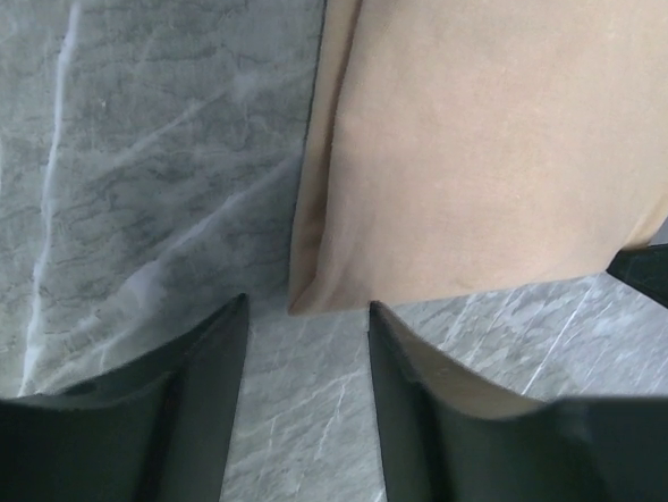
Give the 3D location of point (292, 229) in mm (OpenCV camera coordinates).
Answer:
(-14, -7, 151)

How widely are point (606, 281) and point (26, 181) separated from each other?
0.306 m

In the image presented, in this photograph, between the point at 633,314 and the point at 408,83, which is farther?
the point at 633,314

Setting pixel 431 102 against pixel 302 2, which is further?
pixel 431 102

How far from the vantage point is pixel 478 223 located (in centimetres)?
18.8

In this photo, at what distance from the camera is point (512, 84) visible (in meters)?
0.163

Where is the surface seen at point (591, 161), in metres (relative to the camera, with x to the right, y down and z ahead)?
(0.120, -0.041, 0.208)

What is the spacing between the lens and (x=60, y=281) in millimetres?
121

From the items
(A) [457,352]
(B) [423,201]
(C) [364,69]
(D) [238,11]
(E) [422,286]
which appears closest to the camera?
(D) [238,11]

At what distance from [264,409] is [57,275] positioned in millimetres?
98

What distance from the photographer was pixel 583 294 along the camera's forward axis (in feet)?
0.903

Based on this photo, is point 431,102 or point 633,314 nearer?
point 431,102

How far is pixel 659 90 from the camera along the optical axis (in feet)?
0.699

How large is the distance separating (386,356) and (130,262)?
0.078 metres

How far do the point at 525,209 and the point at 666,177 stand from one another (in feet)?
0.367

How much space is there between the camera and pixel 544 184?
0.197 meters

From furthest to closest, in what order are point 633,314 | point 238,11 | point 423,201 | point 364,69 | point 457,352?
1. point 633,314
2. point 457,352
3. point 423,201
4. point 364,69
5. point 238,11

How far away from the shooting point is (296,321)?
0.170 metres

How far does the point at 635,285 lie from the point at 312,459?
0.202 m

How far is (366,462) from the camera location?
9.39 inches

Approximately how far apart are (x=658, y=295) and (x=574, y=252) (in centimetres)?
5.7

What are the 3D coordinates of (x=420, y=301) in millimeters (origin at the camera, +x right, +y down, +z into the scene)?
(39, 23, 200)

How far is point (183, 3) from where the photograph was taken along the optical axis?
0.107 meters
